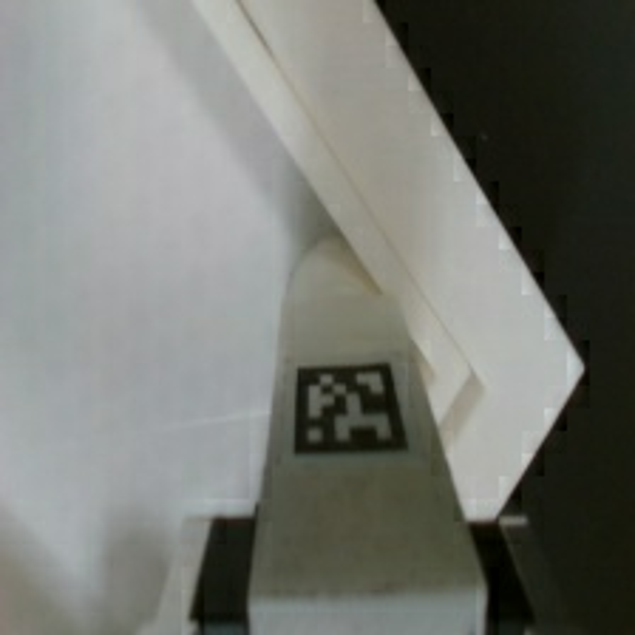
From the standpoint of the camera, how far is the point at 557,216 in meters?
0.146

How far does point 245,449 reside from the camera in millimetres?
160

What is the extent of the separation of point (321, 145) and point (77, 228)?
8.3 cm

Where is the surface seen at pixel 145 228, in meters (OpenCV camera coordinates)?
(-0.056, -0.015, 0.142)

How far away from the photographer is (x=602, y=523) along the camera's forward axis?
17.1cm

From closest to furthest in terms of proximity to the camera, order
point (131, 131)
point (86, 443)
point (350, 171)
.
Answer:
point (350, 171)
point (131, 131)
point (86, 443)

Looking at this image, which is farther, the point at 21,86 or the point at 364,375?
the point at 21,86

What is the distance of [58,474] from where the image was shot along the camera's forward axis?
160mm

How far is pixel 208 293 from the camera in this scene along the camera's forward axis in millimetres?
147

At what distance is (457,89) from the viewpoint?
137mm

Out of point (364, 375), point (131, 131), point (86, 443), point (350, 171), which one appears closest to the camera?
point (364, 375)

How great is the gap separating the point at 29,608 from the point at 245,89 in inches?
5.49

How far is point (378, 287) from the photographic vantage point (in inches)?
4.75

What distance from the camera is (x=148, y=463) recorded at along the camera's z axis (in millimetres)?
160

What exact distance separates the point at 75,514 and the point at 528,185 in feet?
0.556

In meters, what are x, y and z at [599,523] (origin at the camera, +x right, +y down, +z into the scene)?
(0.106, 0.045, 0.171)

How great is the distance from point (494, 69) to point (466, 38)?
1.1 centimetres

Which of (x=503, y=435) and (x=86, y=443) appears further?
(x=86, y=443)

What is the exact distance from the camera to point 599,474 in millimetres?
167

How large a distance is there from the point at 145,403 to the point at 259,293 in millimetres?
46

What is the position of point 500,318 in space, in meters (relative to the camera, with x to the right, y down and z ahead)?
(0.049, 0.001, 0.123)

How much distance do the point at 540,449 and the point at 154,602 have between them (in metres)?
0.148
